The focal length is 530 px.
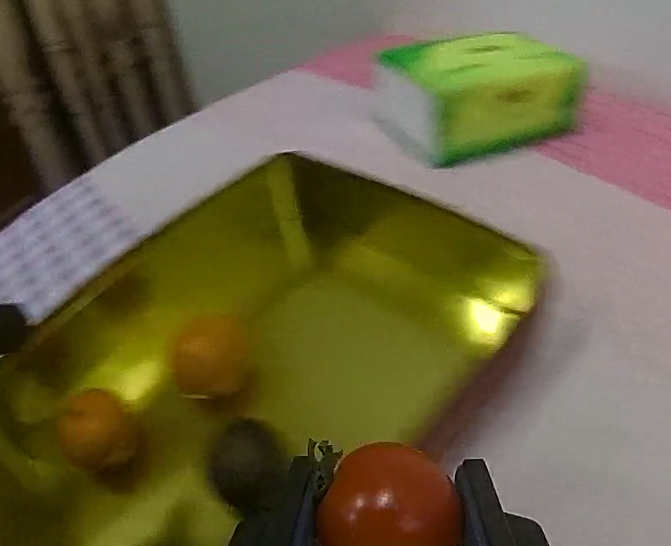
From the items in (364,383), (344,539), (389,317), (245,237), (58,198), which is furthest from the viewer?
(58,198)

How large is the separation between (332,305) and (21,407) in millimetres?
172

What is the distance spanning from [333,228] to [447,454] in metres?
0.155

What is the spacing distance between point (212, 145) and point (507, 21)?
311 millimetres

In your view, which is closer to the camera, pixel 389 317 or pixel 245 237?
pixel 389 317

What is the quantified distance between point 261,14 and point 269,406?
0.747m

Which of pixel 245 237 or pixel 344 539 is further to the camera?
pixel 245 237

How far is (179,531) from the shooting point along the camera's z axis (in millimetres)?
188

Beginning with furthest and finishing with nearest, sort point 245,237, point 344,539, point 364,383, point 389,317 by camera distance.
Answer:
point 245,237 > point 389,317 > point 364,383 > point 344,539

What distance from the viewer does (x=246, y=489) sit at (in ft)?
0.594

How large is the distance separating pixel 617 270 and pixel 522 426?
11.6 centimetres

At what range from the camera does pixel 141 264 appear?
260 millimetres

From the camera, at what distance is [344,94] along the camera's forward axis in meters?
0.471

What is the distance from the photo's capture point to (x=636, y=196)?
0.996 ft

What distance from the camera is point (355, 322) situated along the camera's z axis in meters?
0.255

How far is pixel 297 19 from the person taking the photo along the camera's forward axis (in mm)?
728

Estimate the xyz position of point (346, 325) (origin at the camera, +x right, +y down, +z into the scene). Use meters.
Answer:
(0.005, 0.025, 0.255)

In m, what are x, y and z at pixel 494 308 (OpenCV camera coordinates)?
(0.076, 0.016, 0.245)

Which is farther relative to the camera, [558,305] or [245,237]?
[245,237]

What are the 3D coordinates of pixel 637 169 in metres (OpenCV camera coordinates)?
(0.211, -0.080, 0.326)

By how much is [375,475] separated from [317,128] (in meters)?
0.361

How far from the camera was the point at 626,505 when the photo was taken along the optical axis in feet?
0.537

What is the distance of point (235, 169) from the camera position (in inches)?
15.49
